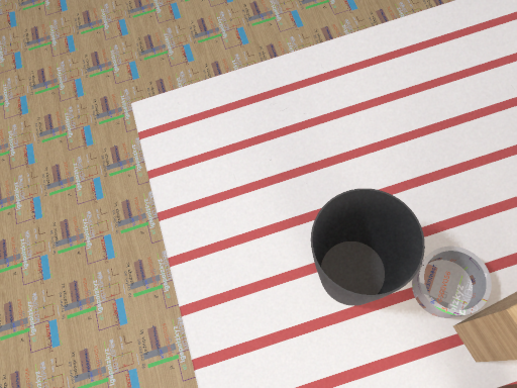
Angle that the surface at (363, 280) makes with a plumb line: 90°
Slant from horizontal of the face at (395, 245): 85°
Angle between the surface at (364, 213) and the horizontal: 85°
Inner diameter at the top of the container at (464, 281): 0.06 metres
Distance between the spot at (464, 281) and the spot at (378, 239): 0.11 metres
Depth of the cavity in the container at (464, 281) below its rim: 0.04 metres
